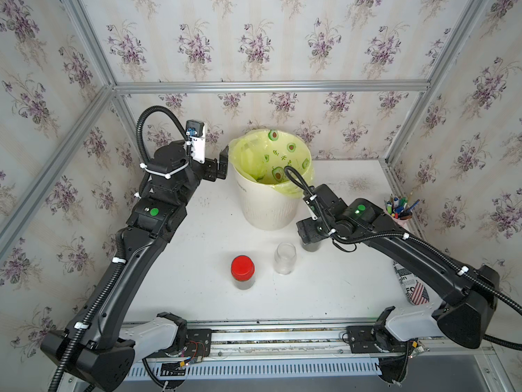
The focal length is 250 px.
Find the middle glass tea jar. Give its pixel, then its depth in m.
(284, 261), 0.895 m
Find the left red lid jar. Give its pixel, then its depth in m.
(243, 267), 0.772 m
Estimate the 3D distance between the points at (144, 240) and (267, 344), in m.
0.54
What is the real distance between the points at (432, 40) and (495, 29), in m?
0.18
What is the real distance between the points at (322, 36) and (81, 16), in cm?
75.9
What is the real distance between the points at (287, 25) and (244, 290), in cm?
89.3
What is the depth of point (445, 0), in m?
0.79
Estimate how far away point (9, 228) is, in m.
0.55
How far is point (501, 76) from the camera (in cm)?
72.5
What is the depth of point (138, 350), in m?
0.49
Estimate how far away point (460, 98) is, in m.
0.86
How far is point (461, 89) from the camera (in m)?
0.87
